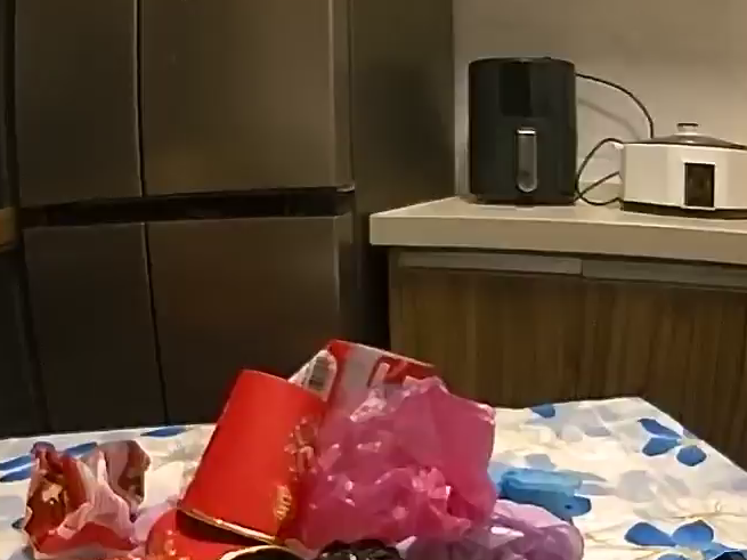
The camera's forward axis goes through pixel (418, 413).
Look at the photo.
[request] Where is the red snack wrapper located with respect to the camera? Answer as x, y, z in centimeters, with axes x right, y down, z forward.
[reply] -20.8, 7.4, 39.6
